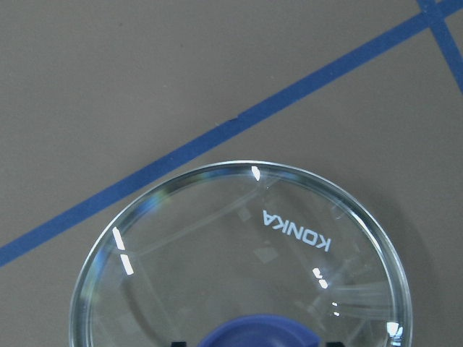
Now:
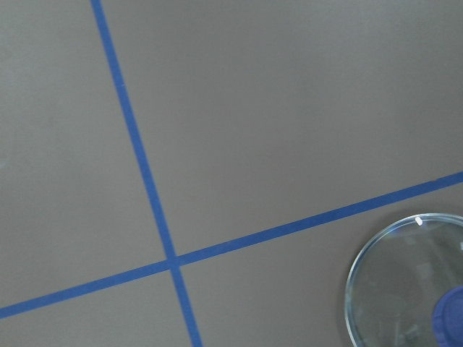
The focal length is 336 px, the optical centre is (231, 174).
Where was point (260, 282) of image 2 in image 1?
[19, 329]
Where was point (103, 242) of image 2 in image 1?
out of view
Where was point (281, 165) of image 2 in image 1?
[0, 140]
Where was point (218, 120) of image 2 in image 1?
out of view
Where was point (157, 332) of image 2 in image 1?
out of view
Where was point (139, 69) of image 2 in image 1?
out of view
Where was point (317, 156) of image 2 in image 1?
[55, 112]
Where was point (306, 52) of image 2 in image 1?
out of view
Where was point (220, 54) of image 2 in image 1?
out of view
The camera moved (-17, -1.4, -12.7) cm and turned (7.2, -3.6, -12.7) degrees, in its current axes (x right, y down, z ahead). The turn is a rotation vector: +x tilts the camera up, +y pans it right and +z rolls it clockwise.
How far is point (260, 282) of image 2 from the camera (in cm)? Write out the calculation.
In image 1: (19, 329)
Lens distortion: small
With the camera's turn undone = (19, 329) rotated by (-7.2, 3.6, 12.7) degrees = (3, 325)
Disparity in x = 3 − 260 = -257 px
Pixels from centre = 3 − 231 = -228 px
Depth = (focal length × move right − pixels from centre × move ahead) ÷ disparity = (336 × (-17) − (-228) × (-12.7)) ÷ (-257) = (-5712 − 2895.6) ÷ (-257) = -8607.6 ÷ (-257) = 33.5 cm
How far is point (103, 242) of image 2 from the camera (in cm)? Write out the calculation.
In image 1: out of view, so can't triangulate
Depth by eye ≈ 33.7 cm
